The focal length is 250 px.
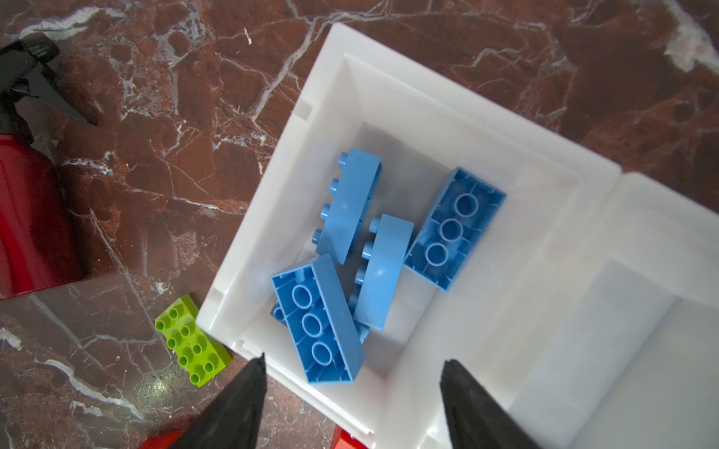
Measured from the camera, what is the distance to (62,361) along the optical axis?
0.24 meters

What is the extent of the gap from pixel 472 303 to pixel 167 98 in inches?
10.16

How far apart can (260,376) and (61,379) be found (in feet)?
0.99

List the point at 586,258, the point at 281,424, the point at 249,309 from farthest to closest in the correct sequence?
the point at 281,424 > the point at 249,309 > the point at 586,258

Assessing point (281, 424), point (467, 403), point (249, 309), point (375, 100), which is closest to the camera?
point (467, 403)

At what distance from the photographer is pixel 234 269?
0.12 m

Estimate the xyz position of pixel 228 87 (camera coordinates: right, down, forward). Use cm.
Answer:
(-9.4, -10.0, 19.6)

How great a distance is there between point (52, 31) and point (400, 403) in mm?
387

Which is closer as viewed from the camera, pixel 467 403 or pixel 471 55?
pixel 467 403

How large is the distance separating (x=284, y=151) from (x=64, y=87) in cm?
26.0

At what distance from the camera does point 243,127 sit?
196 millimetres

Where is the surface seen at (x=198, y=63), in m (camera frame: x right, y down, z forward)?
(-0.118, -0.119, 0.198)

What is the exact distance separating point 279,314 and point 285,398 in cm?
7.9

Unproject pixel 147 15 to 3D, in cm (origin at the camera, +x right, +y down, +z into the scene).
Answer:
(-16.2, -15.8, 20.3)

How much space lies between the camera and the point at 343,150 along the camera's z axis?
0.16 meters

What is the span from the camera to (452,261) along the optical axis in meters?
0.15

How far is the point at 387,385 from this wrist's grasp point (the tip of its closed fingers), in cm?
10.2

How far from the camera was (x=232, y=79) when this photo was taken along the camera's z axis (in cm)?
19.5

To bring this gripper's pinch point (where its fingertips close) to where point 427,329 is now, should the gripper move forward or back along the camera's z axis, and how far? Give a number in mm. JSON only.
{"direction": "forward", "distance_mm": 62}

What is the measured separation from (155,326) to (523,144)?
0.29m

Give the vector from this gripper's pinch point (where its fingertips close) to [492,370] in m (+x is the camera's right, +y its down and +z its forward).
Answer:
(0.057, 0.003, 0.005)

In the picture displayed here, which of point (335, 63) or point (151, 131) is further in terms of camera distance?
point (151, 131)

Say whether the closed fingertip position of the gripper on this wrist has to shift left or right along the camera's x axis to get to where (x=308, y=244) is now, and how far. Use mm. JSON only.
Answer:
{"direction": "left", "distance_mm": 30}

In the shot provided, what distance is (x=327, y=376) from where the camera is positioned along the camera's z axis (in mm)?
143

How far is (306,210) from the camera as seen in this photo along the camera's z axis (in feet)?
0.50

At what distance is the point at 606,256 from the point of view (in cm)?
9.1

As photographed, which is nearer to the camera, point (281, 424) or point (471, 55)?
point (471, 55)
